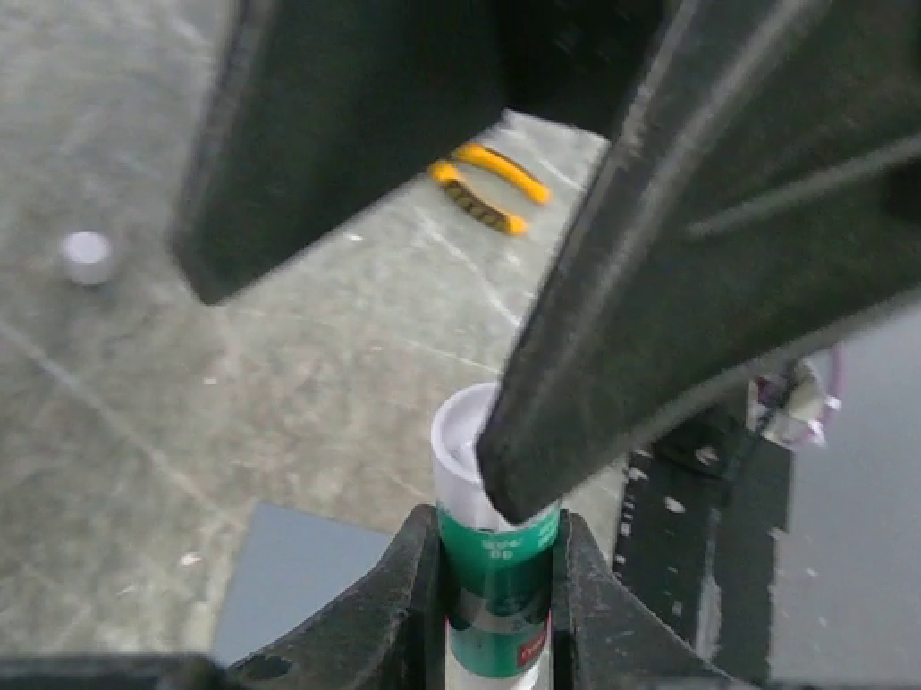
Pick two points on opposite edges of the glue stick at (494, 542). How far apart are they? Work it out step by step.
Actual size: about 1.8 cm
Edges: (445, 547), (555, 538)
Apparent size = sqrt((555 - 445)^2 + (547 - 538)^2) = 110 px
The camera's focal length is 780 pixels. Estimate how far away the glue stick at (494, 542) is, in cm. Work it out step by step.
Depth = focal length * actual size / apparent size = 780 * 1.8 / 110 = 12.8 cm
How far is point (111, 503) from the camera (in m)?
0.37
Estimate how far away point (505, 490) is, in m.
0.08
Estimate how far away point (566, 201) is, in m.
0.58
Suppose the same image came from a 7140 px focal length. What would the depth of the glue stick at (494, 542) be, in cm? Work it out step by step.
Depth = focal length * actual size / apparent size = 7140 * 1.8 / 110 = 116.8 cm
